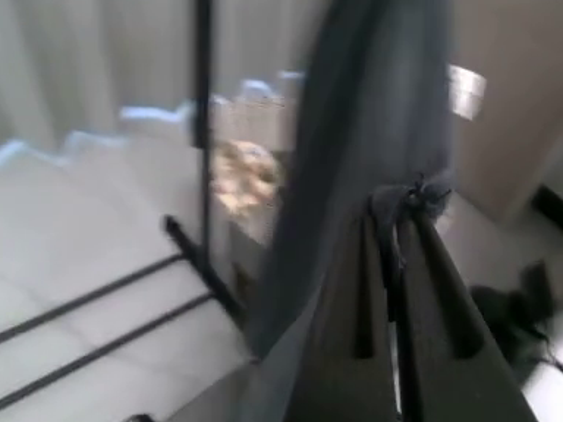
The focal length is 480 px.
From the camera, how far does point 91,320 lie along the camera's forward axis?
1131 millimetres

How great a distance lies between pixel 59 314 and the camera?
1128mm

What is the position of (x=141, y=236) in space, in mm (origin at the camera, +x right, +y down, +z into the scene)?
(-362, 69, 1308)

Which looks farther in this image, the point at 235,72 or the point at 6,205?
the point at 235,72

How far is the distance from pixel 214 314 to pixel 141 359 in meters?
0.190

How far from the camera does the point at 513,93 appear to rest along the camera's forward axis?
1.312 m

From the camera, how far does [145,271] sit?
1226mm

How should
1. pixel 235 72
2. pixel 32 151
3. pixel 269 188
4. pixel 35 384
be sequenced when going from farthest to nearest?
pixel 235 72
pixel 32 151
pixel 35 384
pixel 269 188

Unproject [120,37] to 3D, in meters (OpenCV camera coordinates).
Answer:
(-0.427, -0.469, 1.356)

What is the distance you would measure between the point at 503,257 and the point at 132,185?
1.117 m

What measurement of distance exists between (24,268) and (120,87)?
1.933ft

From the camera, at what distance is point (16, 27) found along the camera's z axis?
117.0 cm

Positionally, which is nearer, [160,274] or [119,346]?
[119,346]

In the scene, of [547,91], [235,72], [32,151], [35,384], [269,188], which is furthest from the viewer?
[235,72]

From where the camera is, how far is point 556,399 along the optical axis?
104.4 centimetres

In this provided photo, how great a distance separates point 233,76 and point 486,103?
2.752 ft

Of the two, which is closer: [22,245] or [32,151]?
[22,245]

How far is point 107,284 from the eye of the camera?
3.903 ft

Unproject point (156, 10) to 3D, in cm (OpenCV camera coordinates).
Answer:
(-33.4, -54.4, 135.6)

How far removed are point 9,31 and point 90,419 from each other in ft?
2.893

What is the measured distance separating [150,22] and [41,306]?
2.608ft

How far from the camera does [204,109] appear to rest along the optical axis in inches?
33.39

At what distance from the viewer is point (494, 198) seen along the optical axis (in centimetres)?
146.3
